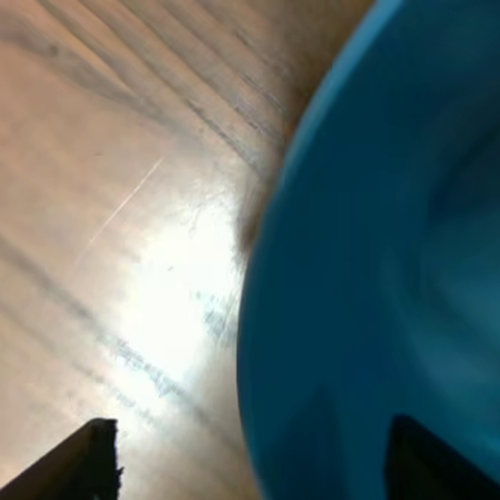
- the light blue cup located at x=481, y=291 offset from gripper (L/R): 65 mm right.
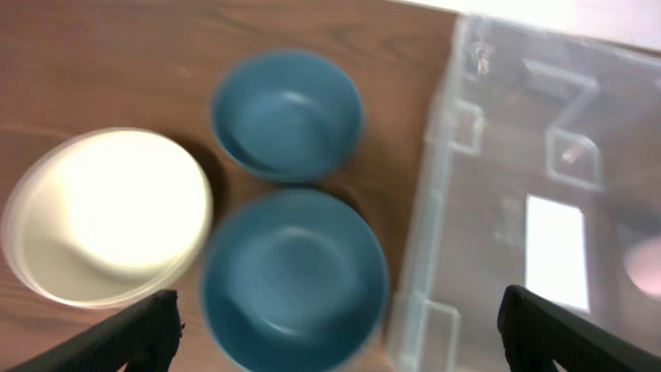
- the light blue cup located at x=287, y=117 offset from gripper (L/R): 59 mm left.
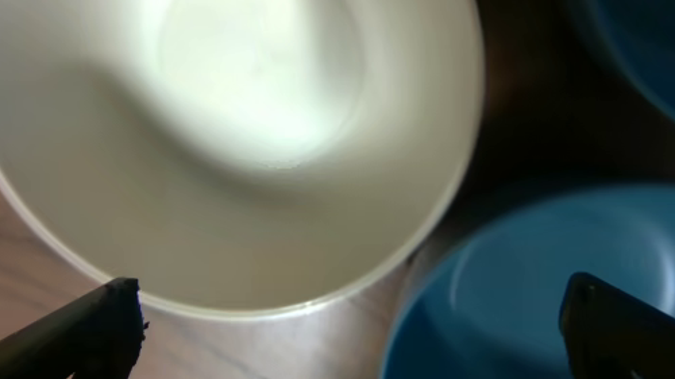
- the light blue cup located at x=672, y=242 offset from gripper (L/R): 158 mm right.
